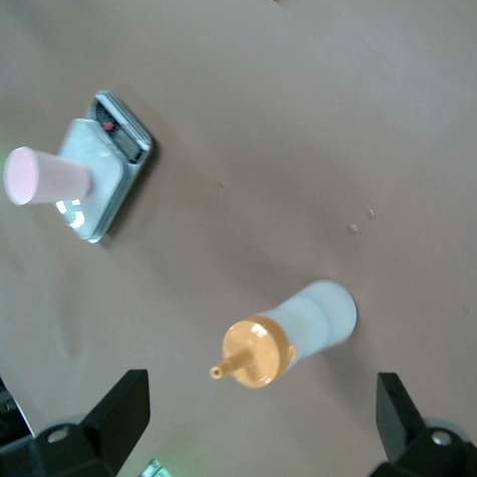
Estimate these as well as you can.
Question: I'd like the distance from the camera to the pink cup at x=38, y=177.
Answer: 0.507 meters

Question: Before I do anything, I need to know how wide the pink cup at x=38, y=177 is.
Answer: 0.066 meters

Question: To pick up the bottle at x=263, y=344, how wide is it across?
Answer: 0.048 meters

